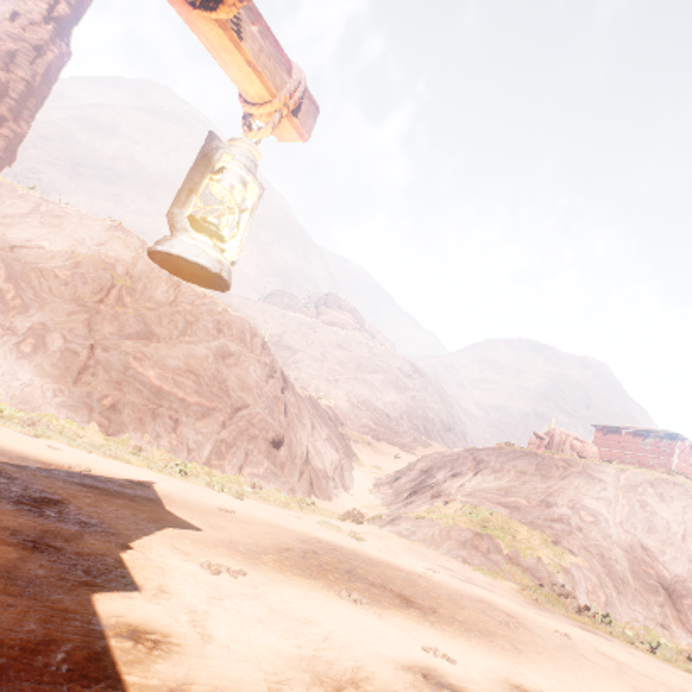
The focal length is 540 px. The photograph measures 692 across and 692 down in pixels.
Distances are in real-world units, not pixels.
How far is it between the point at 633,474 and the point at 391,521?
52.1ft

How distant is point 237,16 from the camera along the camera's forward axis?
1.45 m

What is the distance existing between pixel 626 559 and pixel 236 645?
2491cm

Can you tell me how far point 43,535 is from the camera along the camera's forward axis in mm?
7555

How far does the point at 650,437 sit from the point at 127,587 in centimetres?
4937

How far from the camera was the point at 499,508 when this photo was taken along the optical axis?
28.2 meters

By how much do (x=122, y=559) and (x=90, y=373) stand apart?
812 inches

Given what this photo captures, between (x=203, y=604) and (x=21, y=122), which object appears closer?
(x=203, y=604)

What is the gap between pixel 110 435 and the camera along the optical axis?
2420 centimetres

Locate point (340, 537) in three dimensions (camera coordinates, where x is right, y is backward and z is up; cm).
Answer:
(-11, -1959, -696)

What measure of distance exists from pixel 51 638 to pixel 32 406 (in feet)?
70.2

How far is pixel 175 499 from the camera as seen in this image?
14993 mm

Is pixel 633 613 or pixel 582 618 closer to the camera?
pixel 582 618

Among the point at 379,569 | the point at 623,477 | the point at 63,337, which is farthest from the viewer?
the point at 623,477

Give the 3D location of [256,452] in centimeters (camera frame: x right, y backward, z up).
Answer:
(-460, -2880, -565)

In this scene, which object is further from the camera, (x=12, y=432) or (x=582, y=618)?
(x=582, y=618)

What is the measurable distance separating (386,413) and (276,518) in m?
44.7

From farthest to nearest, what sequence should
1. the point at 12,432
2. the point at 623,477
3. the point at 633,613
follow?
the point at 623,477 → the point at 633,613 → the point at 12,432

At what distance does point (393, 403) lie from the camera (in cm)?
6483

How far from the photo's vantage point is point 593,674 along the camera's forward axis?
33.7ft

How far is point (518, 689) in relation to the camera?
24.2 ft

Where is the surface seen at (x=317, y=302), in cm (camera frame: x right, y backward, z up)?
(-388, -7946, 628)

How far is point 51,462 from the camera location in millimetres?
14313
